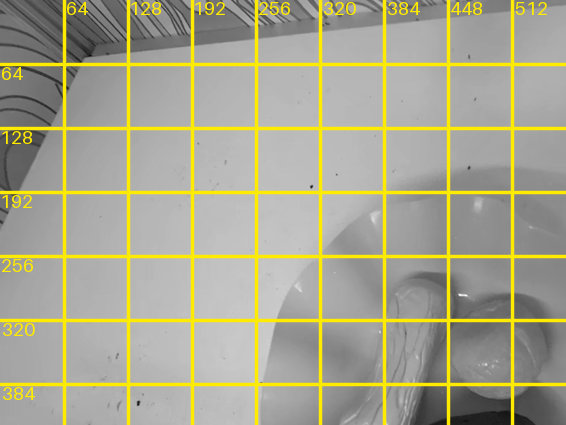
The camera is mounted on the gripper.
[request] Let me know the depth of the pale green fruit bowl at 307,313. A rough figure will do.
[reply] The camera is 302 millimeters from the pale green fruit bowl at 307,313.
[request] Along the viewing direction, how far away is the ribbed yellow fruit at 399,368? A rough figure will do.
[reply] 258 millimeters or so.
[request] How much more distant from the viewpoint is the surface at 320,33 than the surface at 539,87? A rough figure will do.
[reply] That's about 163 millimeters.
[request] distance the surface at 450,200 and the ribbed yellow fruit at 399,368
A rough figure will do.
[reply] Straight line: 112 millimeters.
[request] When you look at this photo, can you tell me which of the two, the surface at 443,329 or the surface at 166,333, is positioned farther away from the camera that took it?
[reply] The surface at 166,333, by depth.
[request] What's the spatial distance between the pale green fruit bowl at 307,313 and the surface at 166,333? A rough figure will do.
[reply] The distance is about 184 millimeters.
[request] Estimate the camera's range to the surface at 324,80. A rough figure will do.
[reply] It's about 457 millimeters away.
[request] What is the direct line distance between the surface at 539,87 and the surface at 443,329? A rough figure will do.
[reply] It's about 220 millimeters.
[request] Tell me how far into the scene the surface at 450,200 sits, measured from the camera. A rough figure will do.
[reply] It's roughly 265 millimeters from the lens.
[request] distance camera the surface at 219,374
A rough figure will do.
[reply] Roughly 379 millimeters from the viewpoint.
